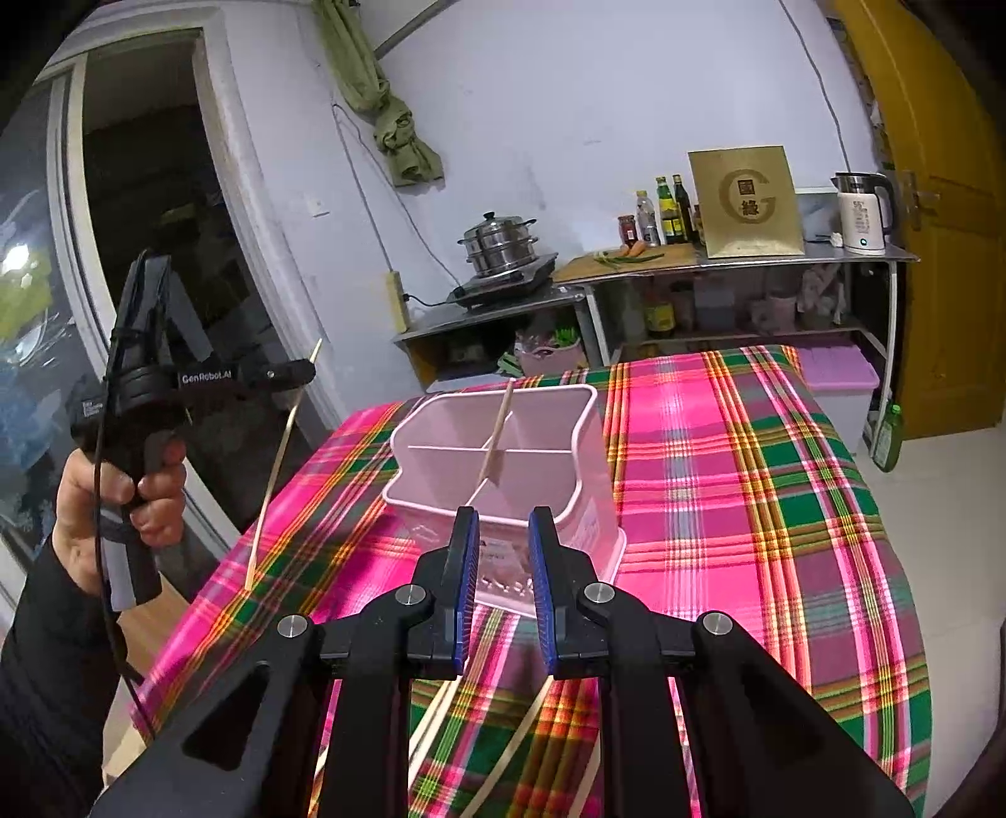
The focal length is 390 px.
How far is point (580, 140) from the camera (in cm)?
116.9
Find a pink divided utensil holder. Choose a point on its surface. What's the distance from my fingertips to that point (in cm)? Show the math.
Where the fingertips would meet: at (503, 529), depth ≈ 12.9 cm
Pink divided utensil holder: at (445, 472), depth ≈ 28.7 cm
Forward = object depth − fingertip depth = 28.7 − 12.9 = 15.8 cm
Right of the fingertips ≈ -4.2 cm
Down from the fingertips ≈ 0.1 cm
Distance = √(forward² + right² + down²) = √(15.8² + (-4.2)² + 0.1²) = 16.3 cm
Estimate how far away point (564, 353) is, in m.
1.223
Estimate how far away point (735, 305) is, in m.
1.181
